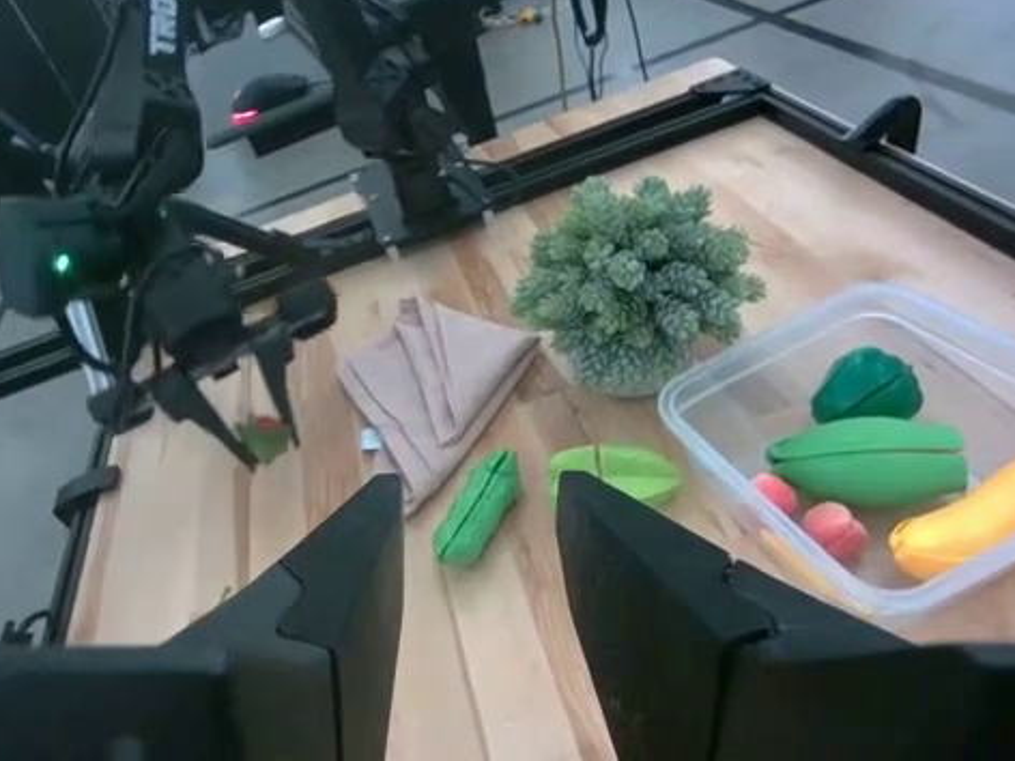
object width the green pod @ (865, 461)	5 cm.
straight-line distance the green pod @ (865, 461) to the cloth @ (429, 381)	29 cm.
farther one between the cloth @ (429, 381) and the green pod @ (865, 461)	The cloth.
